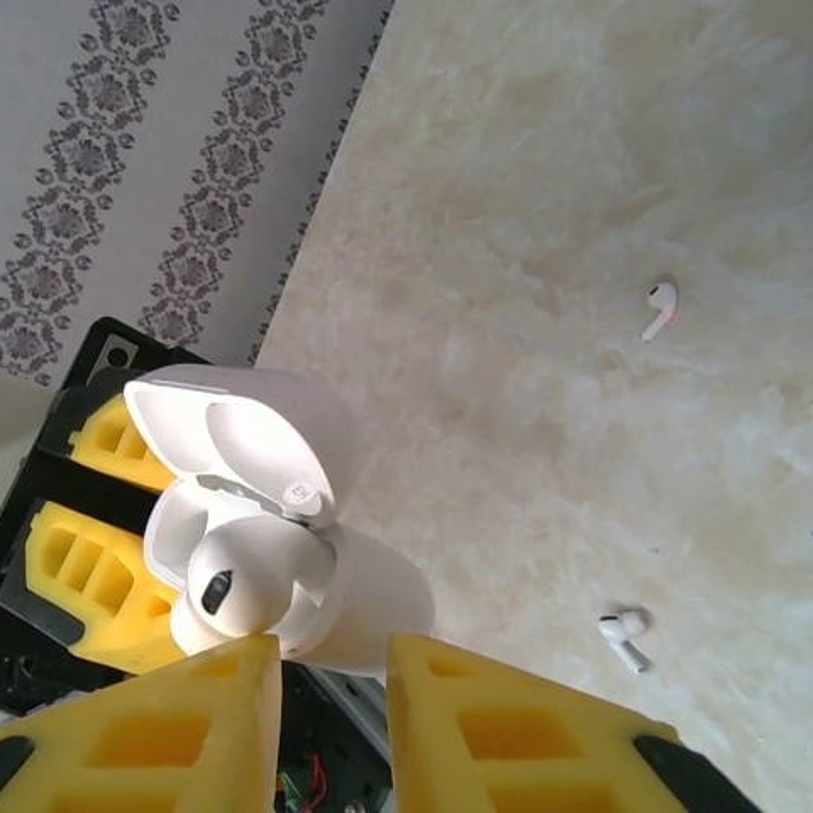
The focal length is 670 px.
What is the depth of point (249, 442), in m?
0.100
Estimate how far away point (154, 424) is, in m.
0.125
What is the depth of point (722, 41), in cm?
38.2
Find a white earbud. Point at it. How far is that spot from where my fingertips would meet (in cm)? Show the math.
Where the fingertips would meet: at (335, 665), depth ≈ 9.3 cm
White earbud: at (619, 627), depth ≈ 34.8 cm
Ahead = object depth - fingertip depth = 34.8 - 9.3 = 25.5 cm
Right of the fingertips ≈ 15.1 cm
Down from the fingertips ≈ 7.7 cm
Total distance = √(ahead² + right² + down²) = √(25.5² + 15.1² + 7.7²) = 30.6 cm
